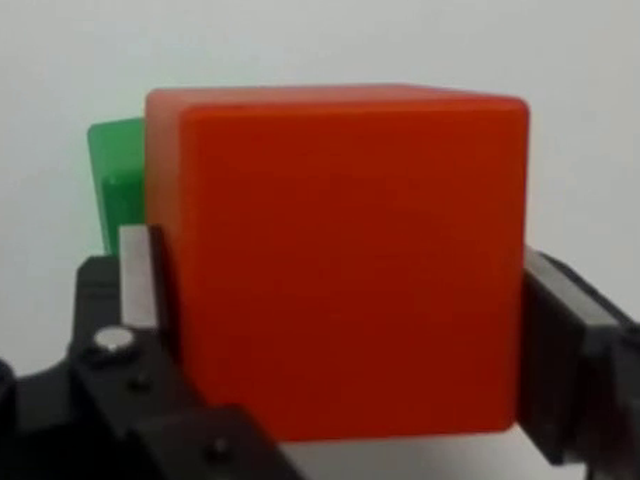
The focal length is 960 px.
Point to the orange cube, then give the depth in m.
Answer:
(357,267), 0.148 m

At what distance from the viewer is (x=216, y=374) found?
146 millimetres

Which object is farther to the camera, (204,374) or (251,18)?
(251,18)

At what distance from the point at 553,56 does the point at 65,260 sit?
130 millimetres

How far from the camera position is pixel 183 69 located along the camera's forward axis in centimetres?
22.5

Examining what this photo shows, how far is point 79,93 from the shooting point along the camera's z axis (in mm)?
219

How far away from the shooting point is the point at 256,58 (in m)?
0.228

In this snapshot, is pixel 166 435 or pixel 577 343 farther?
pixel 577 343

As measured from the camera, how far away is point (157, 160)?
0.544ft

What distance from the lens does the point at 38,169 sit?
22.2cm

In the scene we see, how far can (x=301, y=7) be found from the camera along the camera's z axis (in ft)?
0.747

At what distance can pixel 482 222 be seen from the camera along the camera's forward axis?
0.499 feet

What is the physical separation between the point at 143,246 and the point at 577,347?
6.8 centimetres

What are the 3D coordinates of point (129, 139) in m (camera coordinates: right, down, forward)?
(-0.042, -0.022, 0.208)

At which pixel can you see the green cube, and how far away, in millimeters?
(118,156), 197 millimeters

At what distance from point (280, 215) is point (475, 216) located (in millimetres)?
30

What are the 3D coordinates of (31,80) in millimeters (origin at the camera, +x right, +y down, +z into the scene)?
(-67, -37, 215)

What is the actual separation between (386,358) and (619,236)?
13.6 cm

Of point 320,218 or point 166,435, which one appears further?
point 320,218
